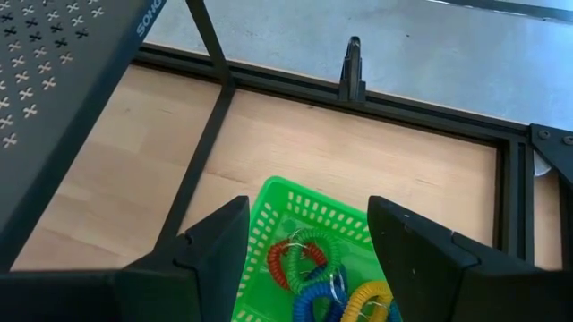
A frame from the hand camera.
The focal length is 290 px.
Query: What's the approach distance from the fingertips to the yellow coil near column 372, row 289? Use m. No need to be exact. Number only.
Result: 0.07
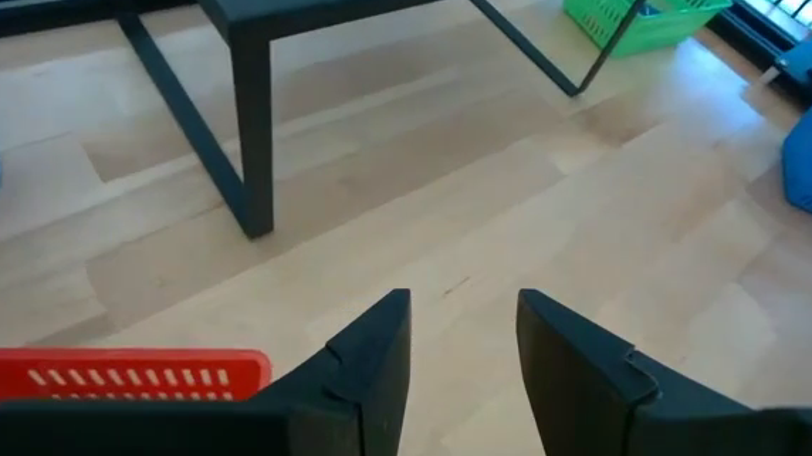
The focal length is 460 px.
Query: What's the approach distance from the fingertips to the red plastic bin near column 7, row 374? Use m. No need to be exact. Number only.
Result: 0.05
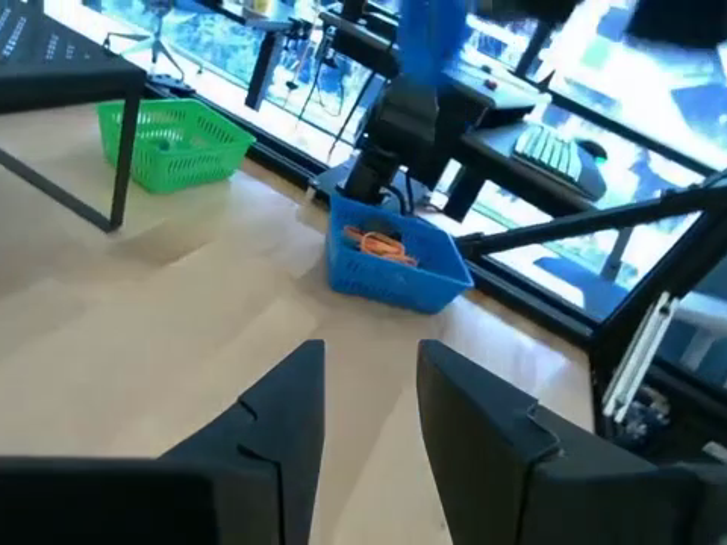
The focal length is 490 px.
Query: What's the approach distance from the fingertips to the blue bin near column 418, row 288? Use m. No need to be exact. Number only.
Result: 0.38
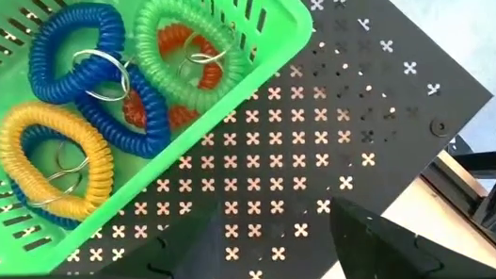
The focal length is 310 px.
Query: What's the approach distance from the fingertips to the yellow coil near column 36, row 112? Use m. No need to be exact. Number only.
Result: 0.04
